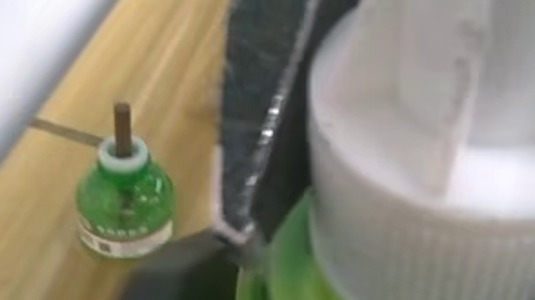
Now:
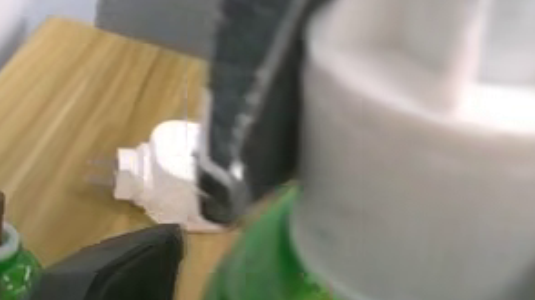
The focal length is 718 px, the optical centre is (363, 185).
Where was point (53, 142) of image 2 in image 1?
[168, 71]
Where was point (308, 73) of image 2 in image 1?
moved
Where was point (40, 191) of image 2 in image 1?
[161, 116]
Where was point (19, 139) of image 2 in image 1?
[136, 70]
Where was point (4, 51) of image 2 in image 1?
out of view
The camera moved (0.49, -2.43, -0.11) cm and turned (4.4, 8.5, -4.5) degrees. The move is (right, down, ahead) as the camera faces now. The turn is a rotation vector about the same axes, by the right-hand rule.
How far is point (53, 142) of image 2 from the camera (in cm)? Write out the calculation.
Match in image 1: (168, 71)
Lens distortion: small
With the camera's turn undone = (168, 71) rotated by (-4.4, -8.5, 4.5) degrees = (59, 103)
Parallax in y = 103 - 142 = -39 px
Pixels from centre = 103 - 185 = -82 px
Depth = (focal length × move down - pixels from centre × move ahead) / parallax = (718 × (-2.43) - (-82) × (-0.11)) / (-39) = (-1744.74 - 9.02) / (-39) = -1753.76 / (-39) = 45.0 cm
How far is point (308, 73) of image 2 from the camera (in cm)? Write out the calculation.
Match in image 1: it moved, so can't triangulate
Depth ≈ 6.2 cm
